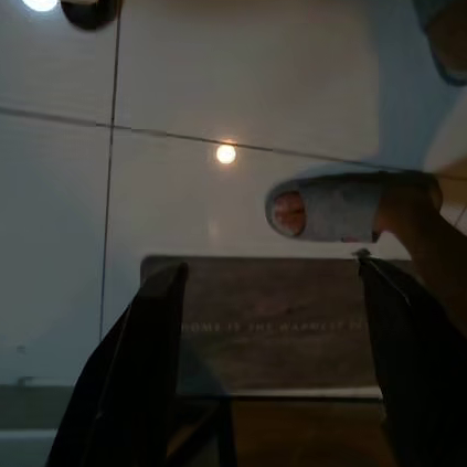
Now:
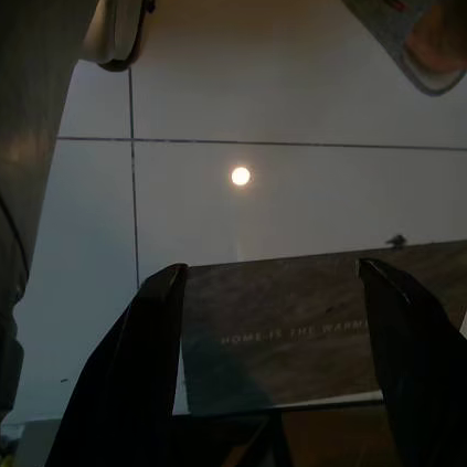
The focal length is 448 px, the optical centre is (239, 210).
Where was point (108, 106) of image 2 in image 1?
[90, 90]
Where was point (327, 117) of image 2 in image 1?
[309, 129]
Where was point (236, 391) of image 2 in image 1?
[190, 375]
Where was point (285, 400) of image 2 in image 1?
[236, 388]
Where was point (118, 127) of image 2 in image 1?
[99, 108]
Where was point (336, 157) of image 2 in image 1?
[313, 168]
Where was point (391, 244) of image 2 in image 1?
[355, 256]
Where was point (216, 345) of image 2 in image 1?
hidden
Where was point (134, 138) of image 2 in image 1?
[113, 124]
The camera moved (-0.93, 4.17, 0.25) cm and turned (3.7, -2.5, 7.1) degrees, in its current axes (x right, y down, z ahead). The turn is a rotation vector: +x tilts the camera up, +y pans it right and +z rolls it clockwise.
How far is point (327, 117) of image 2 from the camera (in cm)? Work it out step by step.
In image 1: (309, 129)
Lens distortion: small
With the camera's turn undone = (309, 129) rotated by (-3.7, 2.5, -7.1) degrees = (320, 149)
Shift in y = 149 - 117 = 32 px
Pixels from centre = 149 - 210 = -61 px
Depth = (focal length * move down - pixels from centre * move ahead) / shift = (448 * 4.17 - (-61) * 0.25) / 32 = (1868.16 - (-15.25)) / 32 = 1883.41 / 32 = 58.9 cm
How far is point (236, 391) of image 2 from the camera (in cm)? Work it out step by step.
In image 1: (190, 375)
Lens distortion: small
With the camera's turn undone = (190, 375) rotated by (-3.7, 2.5, -7.1) degrees = (232, 412)
Shift in y = 412 - 391 = 21 px
Pixels from centre = 412 - 210 = 202 px
Depth = (focal length * move down - pixels from centre * move ahead) / shift = (448 * 4.17 - 202 * 0.25) / 21 = (1868.16 - 50.5) / 21 = 1817.66 / 21 = 86.6 cm
